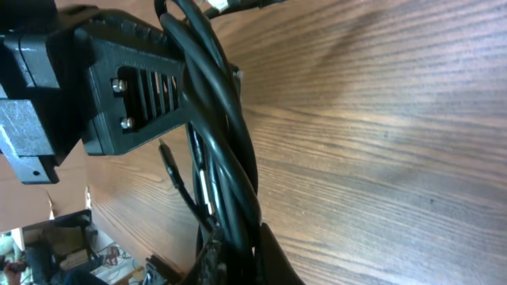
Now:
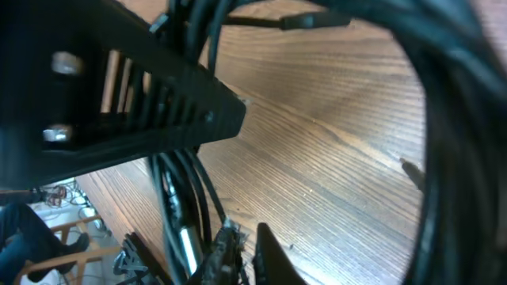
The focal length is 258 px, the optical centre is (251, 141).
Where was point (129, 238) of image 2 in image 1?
[149, 261]
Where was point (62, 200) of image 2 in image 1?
[118, 258]
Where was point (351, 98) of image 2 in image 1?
[253, 77]
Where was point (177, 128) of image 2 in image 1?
moved
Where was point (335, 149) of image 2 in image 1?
[257, 123]
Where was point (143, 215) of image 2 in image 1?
[155, 238]
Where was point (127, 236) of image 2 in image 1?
[147, 260]
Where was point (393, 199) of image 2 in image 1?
[307, 146]
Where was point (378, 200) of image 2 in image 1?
[298, 152]
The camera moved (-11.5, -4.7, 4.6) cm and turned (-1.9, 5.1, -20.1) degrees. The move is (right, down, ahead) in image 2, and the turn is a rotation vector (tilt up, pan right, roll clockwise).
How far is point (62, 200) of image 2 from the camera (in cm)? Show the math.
Same point in image 1: (118, 258)
Lens distortion: small
Without the rotation = (118, 258) rotated by (1.9, -5.1, 20.1) degrees = (57, 195)
Shift in x = 57 − 62 = -5 px, too small to triangulate
Estimated depth ≈ 295.4 cm
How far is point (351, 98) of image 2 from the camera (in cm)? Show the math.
Same point in image 1: (253, 77)
Lens distortion: small
Without the rotation = (253, 77) rotated by (1.9, -5.1, 20.1) degrees = (254, 69)
Shift in x = 254 − 351 = -97 px
Pixels from centre = 254 − 251 = 3 px
Depth = (focal length × move right − pixels from centre × move ahead) / shift = (258 × (-11.5) − 3 × 4.6) / (-97) = (-2967 − 13.8) / (-97) = -2980.8 / (-97) = 30.7 cm
